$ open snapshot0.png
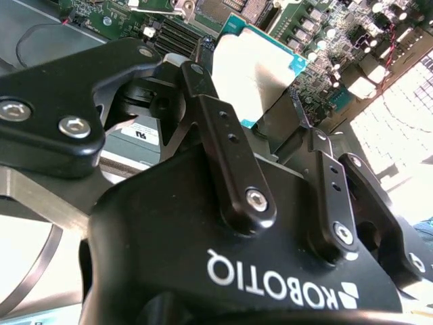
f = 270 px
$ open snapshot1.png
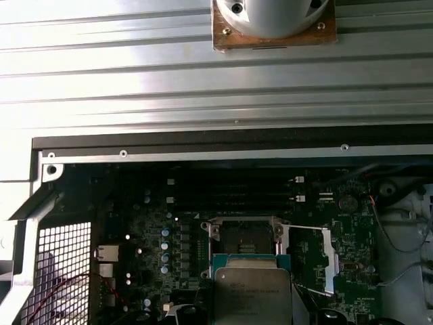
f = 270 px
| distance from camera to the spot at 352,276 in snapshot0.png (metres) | 0.067 |
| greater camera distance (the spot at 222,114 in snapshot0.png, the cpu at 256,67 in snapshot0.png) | cpu at 256,67 in snapshot0.png |
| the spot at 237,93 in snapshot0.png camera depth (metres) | 0.135 |
